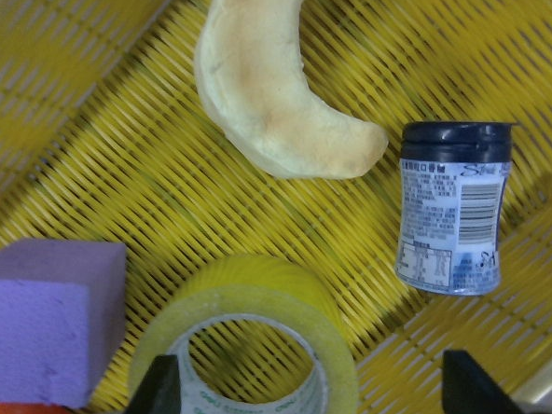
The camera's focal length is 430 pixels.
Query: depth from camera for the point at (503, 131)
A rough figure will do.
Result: About 7 in
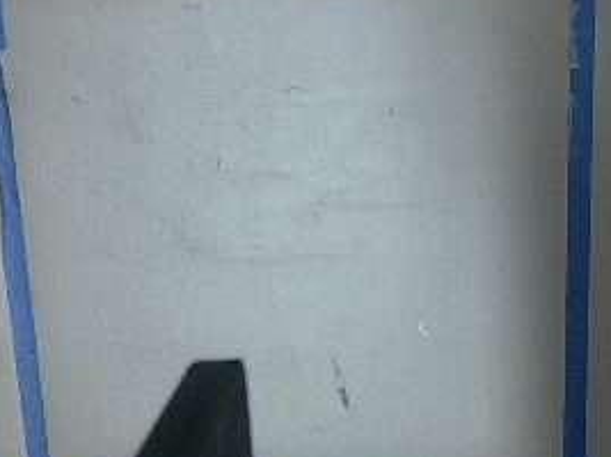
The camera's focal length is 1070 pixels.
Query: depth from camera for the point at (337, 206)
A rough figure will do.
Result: About 18 in
